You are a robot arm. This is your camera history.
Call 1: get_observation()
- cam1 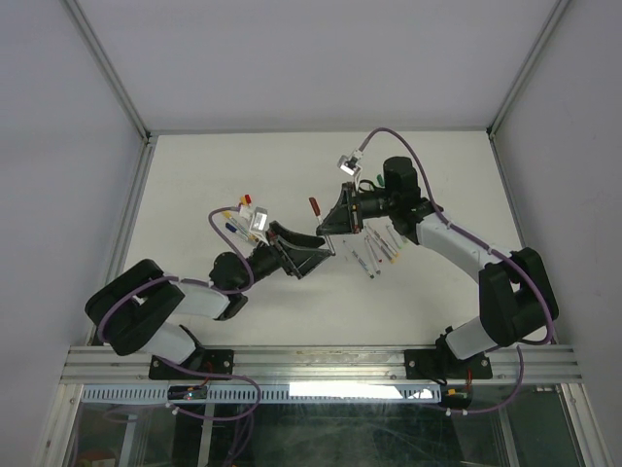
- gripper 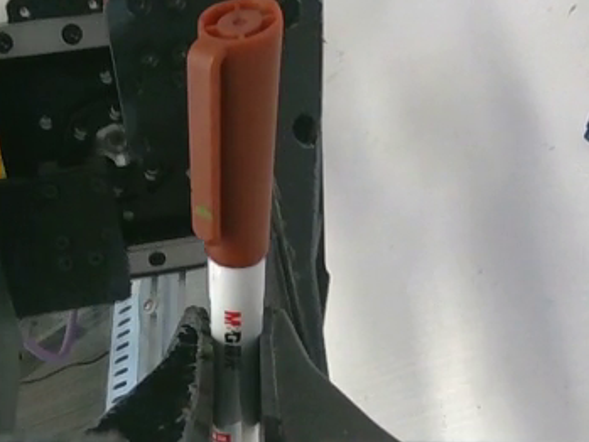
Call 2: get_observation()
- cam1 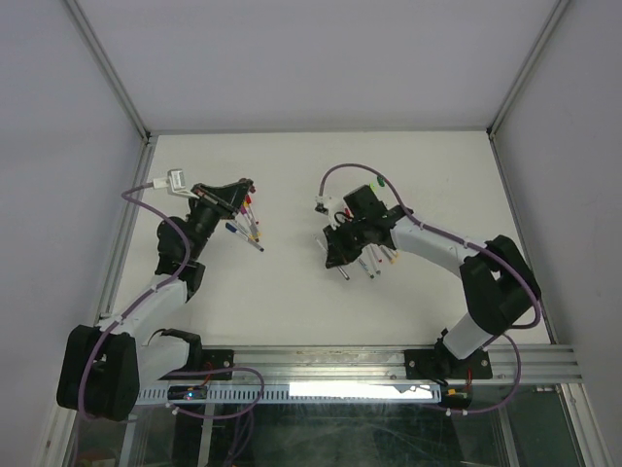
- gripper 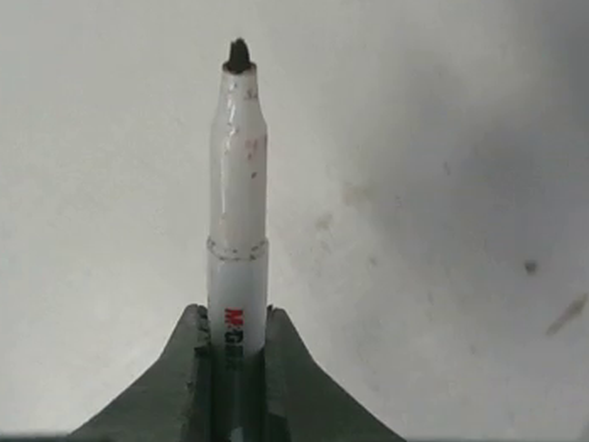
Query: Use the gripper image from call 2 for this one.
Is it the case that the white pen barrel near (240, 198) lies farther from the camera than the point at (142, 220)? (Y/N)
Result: N.
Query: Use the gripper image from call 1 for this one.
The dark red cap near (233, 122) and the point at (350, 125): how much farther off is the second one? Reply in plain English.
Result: The camera's distance to the point at (350, 125) is greater than its distance to the dark red cap near (233, 122) by 36.4 cm.
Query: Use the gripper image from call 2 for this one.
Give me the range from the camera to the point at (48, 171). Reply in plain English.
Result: The point at (48, 171) appears at a camera distance of 23.9 cm.
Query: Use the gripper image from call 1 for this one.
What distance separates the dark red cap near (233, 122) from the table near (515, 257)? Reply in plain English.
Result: Between the dark red cap near (233, 122) and the table near (515, 257), the distance is 27.9 cm.
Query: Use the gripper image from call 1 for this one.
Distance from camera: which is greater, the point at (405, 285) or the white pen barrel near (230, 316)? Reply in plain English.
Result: Of the point at (405, 285) and the white pen barrel near (230, 316), the one sitting further away is the point at (405, 285).
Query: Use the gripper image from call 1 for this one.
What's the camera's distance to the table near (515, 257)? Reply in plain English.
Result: The estimated depth of the table near (515, 257) from the camera is 34.7 cm.
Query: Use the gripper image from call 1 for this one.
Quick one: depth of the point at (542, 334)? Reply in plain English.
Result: The point at (542, 334) appears at a camera distance of 32.1 cm.
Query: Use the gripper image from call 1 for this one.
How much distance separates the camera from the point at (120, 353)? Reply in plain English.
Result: From where the picture was taken, the point at (120, 353) is about 51.9 cm away.
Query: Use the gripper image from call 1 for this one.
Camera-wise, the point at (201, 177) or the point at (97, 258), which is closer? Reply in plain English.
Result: The nearer to the camera, of the point at (201, 177) and the point at (97, 258), is the point at (201, 177).
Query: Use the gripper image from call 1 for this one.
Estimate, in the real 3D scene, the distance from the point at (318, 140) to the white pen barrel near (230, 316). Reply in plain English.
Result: The vector from the point at (318, 140) to the white pen barrel near (230, 316) has a length of 7.8 cm.
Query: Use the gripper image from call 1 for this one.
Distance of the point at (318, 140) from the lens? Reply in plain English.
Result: The point at (318, 140) has a depth from the camera of 18.3 cm.
